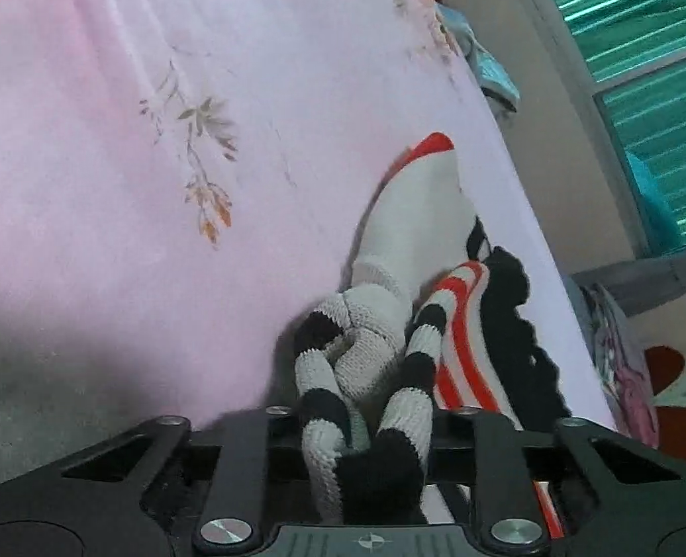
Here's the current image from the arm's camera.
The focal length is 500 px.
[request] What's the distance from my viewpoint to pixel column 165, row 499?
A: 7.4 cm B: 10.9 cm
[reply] A
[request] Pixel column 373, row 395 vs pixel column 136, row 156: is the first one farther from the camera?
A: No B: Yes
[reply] B
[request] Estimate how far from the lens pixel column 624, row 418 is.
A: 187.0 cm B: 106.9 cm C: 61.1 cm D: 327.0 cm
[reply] B
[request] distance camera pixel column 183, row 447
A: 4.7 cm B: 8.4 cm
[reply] B
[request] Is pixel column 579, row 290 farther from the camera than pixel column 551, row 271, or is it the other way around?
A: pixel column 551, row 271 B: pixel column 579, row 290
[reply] B
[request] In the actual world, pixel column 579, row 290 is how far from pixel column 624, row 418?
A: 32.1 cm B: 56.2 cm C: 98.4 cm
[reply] B
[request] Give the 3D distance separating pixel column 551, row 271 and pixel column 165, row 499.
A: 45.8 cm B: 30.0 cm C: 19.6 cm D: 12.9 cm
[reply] A
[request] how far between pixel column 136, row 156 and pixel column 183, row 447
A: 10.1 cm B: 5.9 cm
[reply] B
